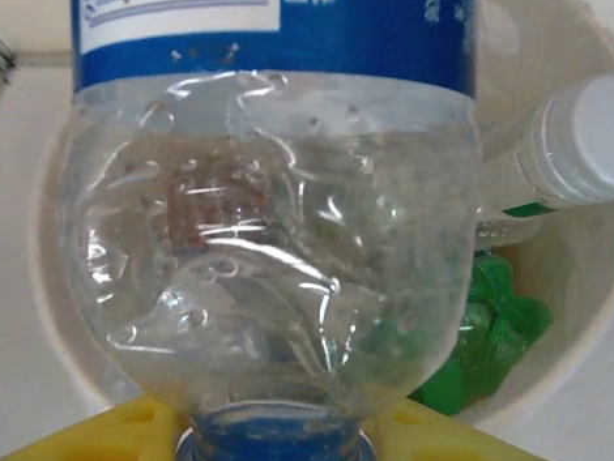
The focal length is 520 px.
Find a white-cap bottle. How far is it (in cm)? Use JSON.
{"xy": [592, 145], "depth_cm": 16.5}
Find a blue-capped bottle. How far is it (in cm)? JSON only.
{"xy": [267, 204], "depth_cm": 7.3}
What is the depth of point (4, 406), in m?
0.55
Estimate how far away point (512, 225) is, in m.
0.22
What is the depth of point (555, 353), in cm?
18.0
